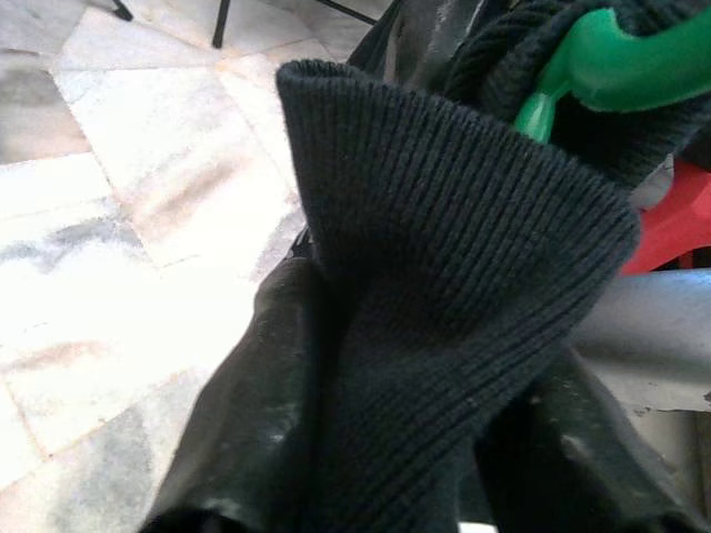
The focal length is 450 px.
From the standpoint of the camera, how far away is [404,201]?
60mm

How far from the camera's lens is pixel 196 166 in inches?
36.39

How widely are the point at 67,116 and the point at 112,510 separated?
0.750 metres

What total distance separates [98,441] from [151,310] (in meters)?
0.220

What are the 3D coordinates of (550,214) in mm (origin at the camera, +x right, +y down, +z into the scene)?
(24, -7, 56)

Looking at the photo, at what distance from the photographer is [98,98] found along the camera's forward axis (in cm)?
93.4

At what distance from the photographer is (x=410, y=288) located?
63 millimetres

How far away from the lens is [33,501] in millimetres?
624

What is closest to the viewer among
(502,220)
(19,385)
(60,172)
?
(502,220)

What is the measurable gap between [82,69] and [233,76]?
31.9 centimetres

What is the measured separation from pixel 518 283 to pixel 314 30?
1313 mm

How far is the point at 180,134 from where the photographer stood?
0.947 m

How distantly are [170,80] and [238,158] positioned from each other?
25.5cm

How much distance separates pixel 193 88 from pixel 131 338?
588 millimetres

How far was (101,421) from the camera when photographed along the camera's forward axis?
686 mm

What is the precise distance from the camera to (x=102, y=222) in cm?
82.3

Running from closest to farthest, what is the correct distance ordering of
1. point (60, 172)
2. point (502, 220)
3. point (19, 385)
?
point (502, 220) → point (19, 385) → point (60, 172)

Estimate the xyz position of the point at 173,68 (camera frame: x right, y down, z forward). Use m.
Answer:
(-0.431, -0.461, 1.017)

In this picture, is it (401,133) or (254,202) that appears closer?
(401,133)

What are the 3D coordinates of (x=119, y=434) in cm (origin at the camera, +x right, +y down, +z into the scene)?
(-37.6, 25.9, 68.5)

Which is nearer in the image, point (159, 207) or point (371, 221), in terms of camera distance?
point (371, 221)

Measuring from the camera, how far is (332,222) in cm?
7.0

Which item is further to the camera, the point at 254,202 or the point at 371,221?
the point at 254,202
